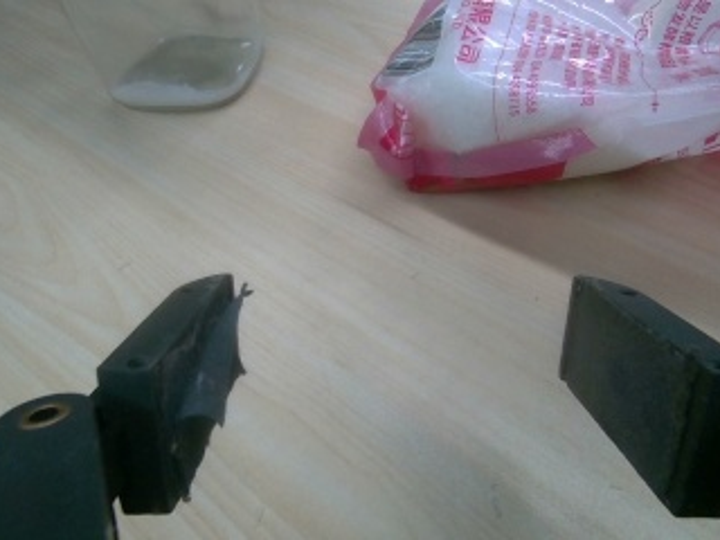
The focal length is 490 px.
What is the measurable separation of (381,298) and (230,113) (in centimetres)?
13.0

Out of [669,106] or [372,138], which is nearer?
[669,106]

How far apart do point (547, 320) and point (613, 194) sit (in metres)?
0.066

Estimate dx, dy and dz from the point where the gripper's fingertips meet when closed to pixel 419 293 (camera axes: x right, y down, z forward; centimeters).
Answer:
(1.3, 0.2, 5.8)

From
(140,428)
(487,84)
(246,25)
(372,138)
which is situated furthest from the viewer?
(246,25)

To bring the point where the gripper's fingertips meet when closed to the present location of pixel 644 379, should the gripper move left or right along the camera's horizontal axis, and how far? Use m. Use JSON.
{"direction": "right", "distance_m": 0.037}

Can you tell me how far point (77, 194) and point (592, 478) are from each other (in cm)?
22.1

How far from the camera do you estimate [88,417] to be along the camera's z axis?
0.201 feet

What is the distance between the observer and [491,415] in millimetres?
144

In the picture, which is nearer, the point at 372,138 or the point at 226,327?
the point at 226,327

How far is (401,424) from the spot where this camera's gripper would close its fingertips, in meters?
0.050

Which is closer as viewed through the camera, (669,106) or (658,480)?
(658,480)

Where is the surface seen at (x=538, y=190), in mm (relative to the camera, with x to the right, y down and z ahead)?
(71, -32, 195)

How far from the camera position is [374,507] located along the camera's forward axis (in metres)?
0.131

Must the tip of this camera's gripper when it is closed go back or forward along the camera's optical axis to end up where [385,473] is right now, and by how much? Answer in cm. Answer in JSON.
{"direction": "forward", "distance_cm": 2.4}

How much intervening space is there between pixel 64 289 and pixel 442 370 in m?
0.142

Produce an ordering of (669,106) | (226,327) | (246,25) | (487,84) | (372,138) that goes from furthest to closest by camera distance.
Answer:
(246,25) > (372,138) > (487,84) > (669,106) > (226,327)

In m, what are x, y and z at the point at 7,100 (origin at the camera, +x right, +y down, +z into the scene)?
(-0.190, -0.092, 0.259)

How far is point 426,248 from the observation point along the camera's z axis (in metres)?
0.182

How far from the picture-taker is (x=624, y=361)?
8.2 cm

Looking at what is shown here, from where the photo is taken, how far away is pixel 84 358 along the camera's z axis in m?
0.163

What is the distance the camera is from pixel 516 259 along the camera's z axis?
6.91 inches

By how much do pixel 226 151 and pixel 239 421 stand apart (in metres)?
0.126

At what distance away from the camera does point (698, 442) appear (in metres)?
0.067

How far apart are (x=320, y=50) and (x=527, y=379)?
8.07 inches

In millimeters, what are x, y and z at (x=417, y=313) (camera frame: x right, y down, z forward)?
(19, 15, 166)

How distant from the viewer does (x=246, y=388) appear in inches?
6.05
